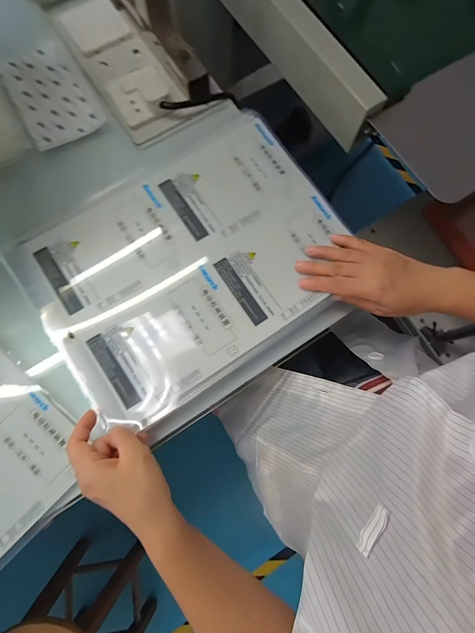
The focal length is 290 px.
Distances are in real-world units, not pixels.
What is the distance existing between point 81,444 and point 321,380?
285 mm

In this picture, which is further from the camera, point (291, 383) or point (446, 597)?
point (291, 383)

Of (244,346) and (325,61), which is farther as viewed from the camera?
(325,61)

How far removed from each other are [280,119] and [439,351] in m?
0.940

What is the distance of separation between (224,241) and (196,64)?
0.300 m

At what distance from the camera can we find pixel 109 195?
415 mm

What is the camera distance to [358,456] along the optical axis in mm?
240

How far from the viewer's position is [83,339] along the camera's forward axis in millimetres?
357

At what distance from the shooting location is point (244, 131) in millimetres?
444

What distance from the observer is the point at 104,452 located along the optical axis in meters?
0.301

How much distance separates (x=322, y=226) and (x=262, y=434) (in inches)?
11.72

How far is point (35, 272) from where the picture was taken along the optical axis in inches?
14.93

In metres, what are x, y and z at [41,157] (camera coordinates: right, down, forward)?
(-0.280, -0.223, 0.454)

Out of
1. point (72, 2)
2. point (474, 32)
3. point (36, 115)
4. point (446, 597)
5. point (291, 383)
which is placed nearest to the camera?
point (446, 597)

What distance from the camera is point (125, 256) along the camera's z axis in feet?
1.270

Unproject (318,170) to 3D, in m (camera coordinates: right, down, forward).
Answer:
(0.373, -0.651, 1.413)

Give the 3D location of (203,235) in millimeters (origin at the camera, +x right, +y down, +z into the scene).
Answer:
(-44, -102, 399)

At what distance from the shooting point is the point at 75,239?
15.53 inches

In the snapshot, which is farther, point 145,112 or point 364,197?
point 364,197

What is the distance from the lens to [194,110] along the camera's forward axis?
49.5 cm

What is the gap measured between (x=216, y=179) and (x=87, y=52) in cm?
33.7

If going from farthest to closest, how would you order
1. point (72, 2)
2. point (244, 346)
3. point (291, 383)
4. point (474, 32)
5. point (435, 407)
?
point (474, 32), point (72, 2), point (291, 383), point (244, 346), point (435, 407)

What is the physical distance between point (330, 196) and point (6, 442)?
1552 mm
